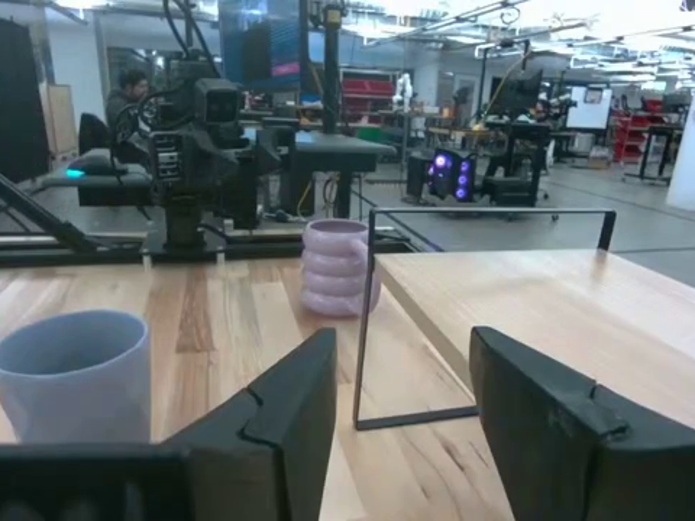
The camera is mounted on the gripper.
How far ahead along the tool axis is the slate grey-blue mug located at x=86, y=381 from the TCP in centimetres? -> approximately 13.1 centimeters
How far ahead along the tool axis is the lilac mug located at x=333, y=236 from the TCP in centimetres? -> approximately 41.6 centimeters
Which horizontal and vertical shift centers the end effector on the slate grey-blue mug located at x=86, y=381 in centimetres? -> 16.7 centimeters to the left, then 10.1 centimeters down
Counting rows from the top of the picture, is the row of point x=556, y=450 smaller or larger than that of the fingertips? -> larger
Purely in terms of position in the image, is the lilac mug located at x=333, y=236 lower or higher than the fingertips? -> higher
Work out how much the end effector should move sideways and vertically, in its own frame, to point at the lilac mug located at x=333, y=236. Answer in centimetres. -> 4.1 centimeters to the left, then 10.3 centimeters down
